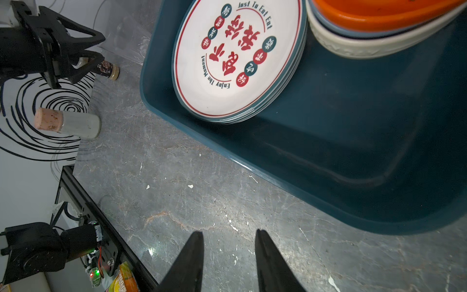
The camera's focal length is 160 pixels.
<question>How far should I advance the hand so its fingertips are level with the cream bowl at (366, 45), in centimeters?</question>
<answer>8.2 cm.</answer>
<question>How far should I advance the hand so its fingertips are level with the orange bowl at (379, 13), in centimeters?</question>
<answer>5.7 cm.</answer>
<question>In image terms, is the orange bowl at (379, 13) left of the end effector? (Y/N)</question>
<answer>N.</answer>
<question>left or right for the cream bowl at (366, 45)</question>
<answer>Right.</answer>
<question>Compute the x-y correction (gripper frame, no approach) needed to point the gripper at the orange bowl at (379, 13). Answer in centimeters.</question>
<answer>9.1 cm right / 10.9 cm up.</answer>
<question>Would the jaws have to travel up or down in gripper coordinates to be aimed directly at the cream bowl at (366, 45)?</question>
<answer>Up.</answer>
